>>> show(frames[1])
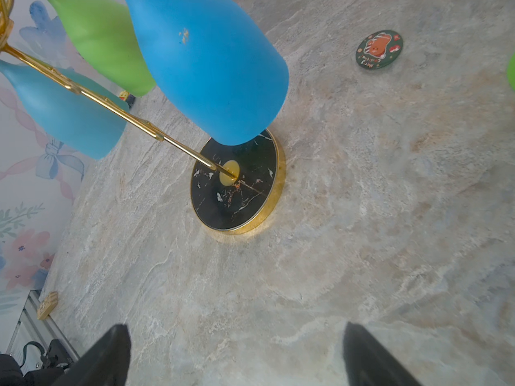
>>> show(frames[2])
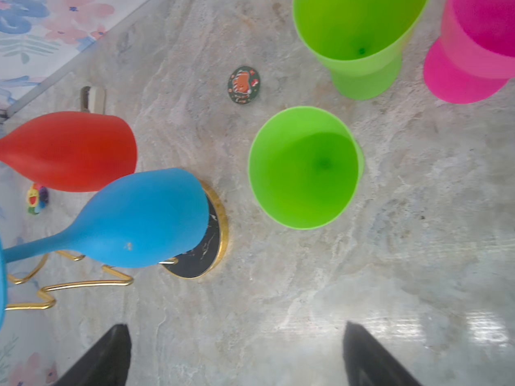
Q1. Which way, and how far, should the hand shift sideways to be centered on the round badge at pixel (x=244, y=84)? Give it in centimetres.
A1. right: 1.7

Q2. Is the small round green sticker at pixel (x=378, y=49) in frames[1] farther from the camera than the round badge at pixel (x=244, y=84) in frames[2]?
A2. Nope

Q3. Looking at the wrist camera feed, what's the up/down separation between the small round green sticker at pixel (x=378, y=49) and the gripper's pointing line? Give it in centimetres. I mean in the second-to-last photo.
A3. up: 7.4

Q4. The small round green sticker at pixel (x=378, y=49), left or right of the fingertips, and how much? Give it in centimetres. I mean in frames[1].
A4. right: 17.1

